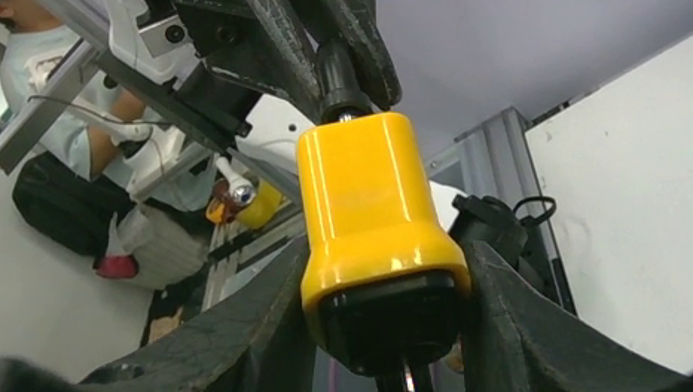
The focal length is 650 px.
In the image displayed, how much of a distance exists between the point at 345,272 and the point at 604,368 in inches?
1.76

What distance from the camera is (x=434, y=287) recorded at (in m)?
0.104

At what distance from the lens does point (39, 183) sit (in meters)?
2.551

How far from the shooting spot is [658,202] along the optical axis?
1.958 feet

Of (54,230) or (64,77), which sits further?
(54,230)

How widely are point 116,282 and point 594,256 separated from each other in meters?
2.565

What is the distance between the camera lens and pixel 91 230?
2631 millimetres

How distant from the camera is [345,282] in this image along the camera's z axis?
0.341 feet

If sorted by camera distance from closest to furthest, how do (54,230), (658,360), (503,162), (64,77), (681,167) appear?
(658,360), (681,167), (503,162), (64,77), (54,230)

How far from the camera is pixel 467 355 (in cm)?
12.6

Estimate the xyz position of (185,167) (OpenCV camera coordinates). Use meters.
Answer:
(-0.358, -0.067, 1.486)

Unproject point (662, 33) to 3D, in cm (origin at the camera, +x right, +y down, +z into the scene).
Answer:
(37.9, -19.5, 73.6)

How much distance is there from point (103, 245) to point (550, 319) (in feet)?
9.148

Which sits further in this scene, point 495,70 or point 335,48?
point 495,70

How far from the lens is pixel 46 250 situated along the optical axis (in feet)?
8.720

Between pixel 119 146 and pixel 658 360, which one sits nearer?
pixel 658 360

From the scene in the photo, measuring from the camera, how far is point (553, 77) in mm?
785

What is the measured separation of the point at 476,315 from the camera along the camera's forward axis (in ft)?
0.368

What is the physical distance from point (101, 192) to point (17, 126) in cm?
180.8

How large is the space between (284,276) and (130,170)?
5.118 ft

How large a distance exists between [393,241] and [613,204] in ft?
1.936

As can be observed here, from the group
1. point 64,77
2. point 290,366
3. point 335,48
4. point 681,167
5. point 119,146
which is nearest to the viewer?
point 290,366

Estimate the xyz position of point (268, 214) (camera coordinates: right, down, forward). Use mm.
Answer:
(-126, 30, 1085)
